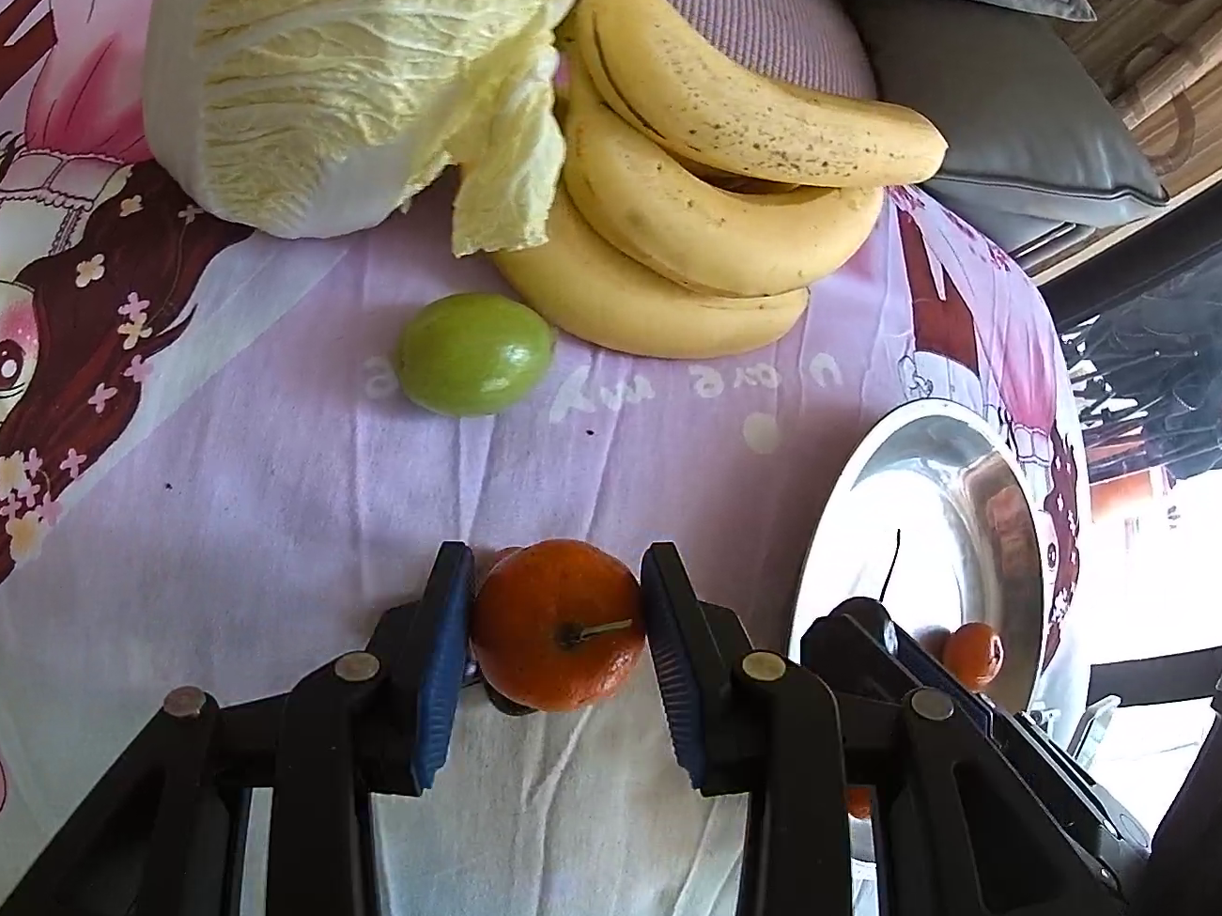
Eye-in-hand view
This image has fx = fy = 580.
How wide is the green fruit located at (473, 353) from the gripper's point of view in centimeters? Number only.
5.0
